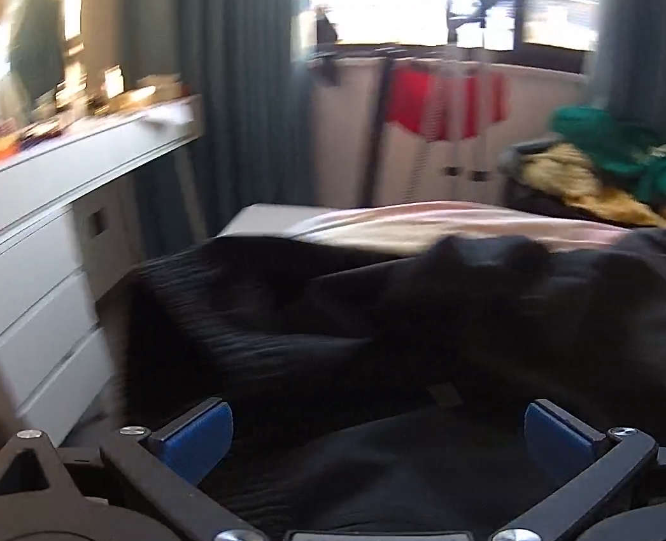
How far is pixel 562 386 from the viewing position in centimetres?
33.9

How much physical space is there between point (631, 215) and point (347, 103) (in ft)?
3.75

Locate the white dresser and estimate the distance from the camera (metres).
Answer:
(25,253), 0.948 metres

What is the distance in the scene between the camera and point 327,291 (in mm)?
400

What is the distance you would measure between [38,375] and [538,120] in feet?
6.34

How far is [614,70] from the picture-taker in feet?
4.71

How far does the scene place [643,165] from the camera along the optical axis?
134.4 cm

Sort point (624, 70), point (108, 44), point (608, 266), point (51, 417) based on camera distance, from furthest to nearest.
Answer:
point (108, 44) → point (624, 70) → point (51, 417) → point (608, 266)

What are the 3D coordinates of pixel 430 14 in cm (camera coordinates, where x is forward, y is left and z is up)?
(174.4, -37.5, 105.9)

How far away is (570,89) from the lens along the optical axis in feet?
5.51

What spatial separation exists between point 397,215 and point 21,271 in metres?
0.85

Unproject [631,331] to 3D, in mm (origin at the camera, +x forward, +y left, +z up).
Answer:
(362, -262, -52)

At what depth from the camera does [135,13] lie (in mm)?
1730

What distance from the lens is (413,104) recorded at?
1.38 metres

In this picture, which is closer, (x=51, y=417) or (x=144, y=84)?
(x=51, y=417)

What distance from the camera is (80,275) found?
1163mm

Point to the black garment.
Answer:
(439, 330)

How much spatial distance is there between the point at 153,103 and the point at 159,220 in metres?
0.57

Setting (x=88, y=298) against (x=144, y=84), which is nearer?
(x=88, y=298)
